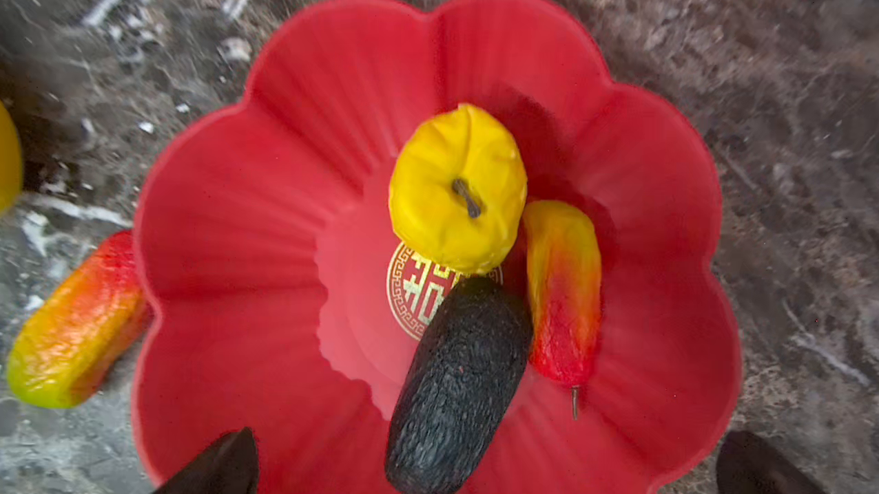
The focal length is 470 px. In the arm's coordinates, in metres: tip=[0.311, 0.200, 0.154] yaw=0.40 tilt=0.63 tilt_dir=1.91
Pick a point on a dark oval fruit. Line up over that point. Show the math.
Dark oval fruit: at (468, 366)
Going straight down, the gripper lands at: (467, 360)
Offset right in the image ≈ 0.000 m
Offset up in the image ≈ -0.002 m
Image right, in the arm's axes = (cos(yaw), sin(yaw)) = (cos(0.40), sin(0.40)) = (0.921, 0.389)
Image up, in the arm's axes = (-sin(yaw), cos(yaw)) = (-0.389, 0.921)
Move = offset right * image right + offset up * image up = 0.000 * (0.921, 0.389) + (-0.002) * (-0.389, 0.921) = (0.001, -0.002) m
New position = tip + move = (0.311, 0.200) + (0.001, -0.002) = (0.312, 0.198) m
Length of the move = sqrt(0.001^2 + (-0.002)^2) = 0.002 m
Lined up already (within 0.02 m)? 0.002 < 0.02, so yes
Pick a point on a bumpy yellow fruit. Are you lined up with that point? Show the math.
Bumpy yellow fruit: at (459, 171)
Going straight down, the gripper lands at: (467, 360)
Offset right in the image ≈ -0.004 m
Offset up in the image ≈ 0.070 m
Image right, in the arm's axes = (cos(yaw), sin(yaw)) = (cos(0.40), sin(0.40)) = (0.921, 0.389)
Image up, in the arm's axes = (-sin(yaw), cos(yaw)) = (-0.389, 0.921)
Move = offset right * image right + offset up * image up = -0.004 * (0.921, 0.389) + 0.070 * (-0.389, 0.921) = (-0.031, 0.063) m
New position = tip + move = (0.311, 0.200) + (-0.031, 0.063) = (0.280, 0.263) m
Length of the move = sqrt((-0.031)^2 + 0.063^2) = 0.070 m
Lined up (within 0.02 m)? 0.070 >= 0.02, so no
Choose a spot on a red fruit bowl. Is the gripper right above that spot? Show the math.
Red fruit bowl: at (289, 292)
Going straight down, the gripper lands at: (467, 360)
Offset right in the image ≈ -0.084 m
Offset up in the image ≈ 0.024 m
Image right, in the arm's axes = (cos(yaw), sin(yaw)) = (cos(0.40), sin(0.40)) = (0.921, 0.389)
Image up, in the arm's axes = (-sin(yaw), cos(yaw)) = (-0.389, 0.921)
Move = offset right * image right + offset up * image up = -0.084 * (0.921, 0.389) + 0.024 * (-0.389, 0.921) = (-0.087, -0.011) m
New position = tip + move = (0.311, 0.200) + (-0.087, -0.011) = (0.224, 0.189) m
Length of the move = sqrt((-0.087)^2 + (-0.011)^2) = 0.088 m
Lined up (within 0.02 m)? 0.088 >= 0.02, so no
